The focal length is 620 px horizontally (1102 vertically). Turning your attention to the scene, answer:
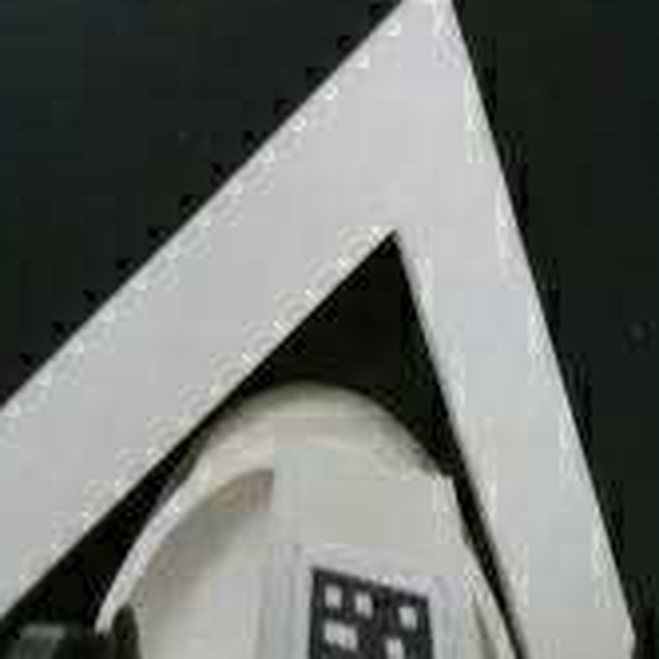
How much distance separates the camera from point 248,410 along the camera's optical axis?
0.14 meters

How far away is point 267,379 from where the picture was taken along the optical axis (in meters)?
0.15

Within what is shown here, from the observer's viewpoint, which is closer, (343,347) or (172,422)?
(172,422)

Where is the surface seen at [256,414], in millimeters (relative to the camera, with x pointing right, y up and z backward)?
(-15, -10, -132)

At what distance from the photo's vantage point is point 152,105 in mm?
148

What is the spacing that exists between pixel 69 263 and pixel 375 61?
0.262 feet

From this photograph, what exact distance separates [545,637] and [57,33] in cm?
13.1

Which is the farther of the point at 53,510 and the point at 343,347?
the point at 343,347

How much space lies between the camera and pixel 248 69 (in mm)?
147

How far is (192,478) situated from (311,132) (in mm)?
45

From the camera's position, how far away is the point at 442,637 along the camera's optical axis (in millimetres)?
98

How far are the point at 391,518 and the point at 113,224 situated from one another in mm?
80

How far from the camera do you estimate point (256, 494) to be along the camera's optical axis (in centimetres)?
14.5

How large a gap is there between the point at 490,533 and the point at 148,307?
0.238 feet

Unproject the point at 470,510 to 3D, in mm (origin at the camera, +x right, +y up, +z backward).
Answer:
(35, -25, -156)

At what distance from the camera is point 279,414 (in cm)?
12.9

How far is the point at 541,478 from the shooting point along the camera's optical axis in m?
0.12

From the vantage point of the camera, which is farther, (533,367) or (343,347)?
(343,347)

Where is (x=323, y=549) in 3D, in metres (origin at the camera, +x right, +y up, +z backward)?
(-0.001, -0.021, -0.105)

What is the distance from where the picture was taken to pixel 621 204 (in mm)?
150

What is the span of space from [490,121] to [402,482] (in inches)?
2.26
